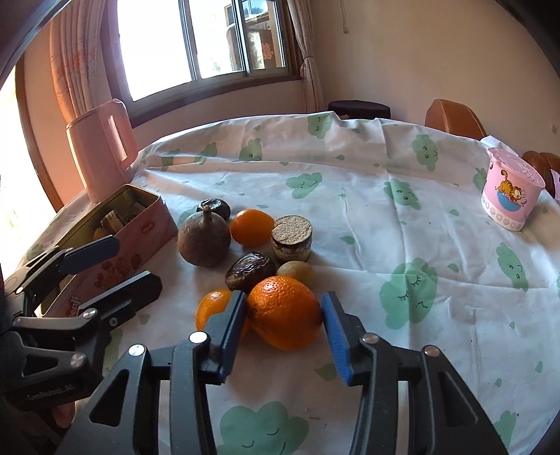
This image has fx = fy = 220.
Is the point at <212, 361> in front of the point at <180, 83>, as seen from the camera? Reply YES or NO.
YES

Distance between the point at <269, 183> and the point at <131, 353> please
~253 mm

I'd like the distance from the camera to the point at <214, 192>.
~268 mm

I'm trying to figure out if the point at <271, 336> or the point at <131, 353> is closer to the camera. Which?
The point at <131, 353>

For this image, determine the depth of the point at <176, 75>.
~970 mm

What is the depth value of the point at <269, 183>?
~278 mm

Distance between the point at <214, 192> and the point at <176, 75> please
~1389 mm

